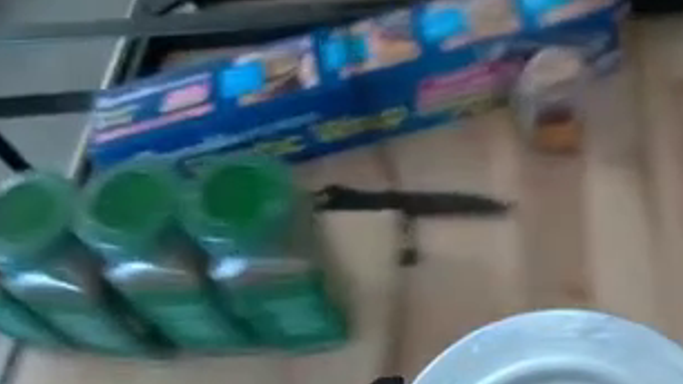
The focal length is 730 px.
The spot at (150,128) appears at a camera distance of 19.2in.
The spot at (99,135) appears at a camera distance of 19.5in.
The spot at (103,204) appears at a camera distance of 12.3in.
